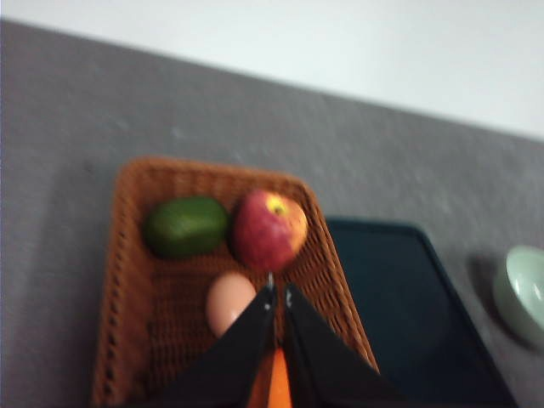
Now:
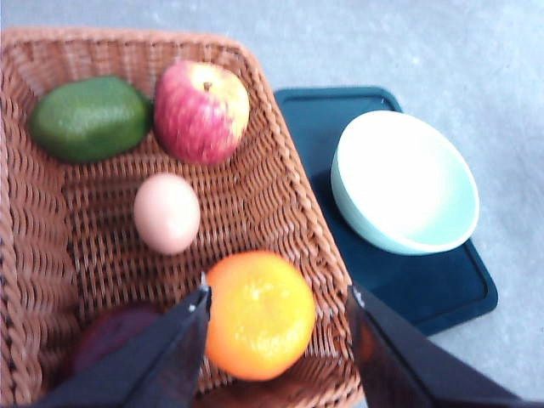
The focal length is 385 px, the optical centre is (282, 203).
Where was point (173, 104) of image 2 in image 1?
[250, 221]
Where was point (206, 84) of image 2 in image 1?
[276, 208]
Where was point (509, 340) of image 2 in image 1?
out of view
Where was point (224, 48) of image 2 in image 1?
[290, 183]
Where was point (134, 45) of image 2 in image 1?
[225, 176]
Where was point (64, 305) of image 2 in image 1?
[138, 374]
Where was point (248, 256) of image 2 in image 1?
hidden
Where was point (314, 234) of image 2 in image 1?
[354, 341]
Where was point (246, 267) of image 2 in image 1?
hidden
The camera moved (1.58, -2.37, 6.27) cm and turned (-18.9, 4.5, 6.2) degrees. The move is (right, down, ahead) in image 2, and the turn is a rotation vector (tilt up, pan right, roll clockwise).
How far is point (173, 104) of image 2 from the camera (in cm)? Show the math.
Same point in image 1: (250, 221)
Lens distortion: small
Without the rotation = (250, 221) rotated by (18.9, -4.5, -6.2) degrees = (212, 96)
Parallax in x = 212 - 173 = 39 px
Pixels from centre = 212 - 282 = -70 px
Depth = (focal length * move right - pixels from centre * move ahead) / parallax = (385 * 1.58 - (-70) * 6.27) / 39 = (608.3 - (-438.9)) / 39 = 1047.2 / 39 = 26.9 cm
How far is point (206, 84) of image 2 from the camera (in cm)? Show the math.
Same point in image 1: (276, 208)
Lens distortion: small
Without the rotation = (276, 208) rotated by (18.9, -4.5, -6.2) degrees = (238, 79)
Parallax in x = 238 - 206 = 32 px
Pixels from centre = 238 - 282 = -44 px
Depth = (focal length * move right - pixels from centre * move ahead) / parallax = (385 * 1.58 - (-44) * 6.27) / 32 = (608.3 - (-275.88)) / 32 = 884.18 / 32 = 27.6 cm
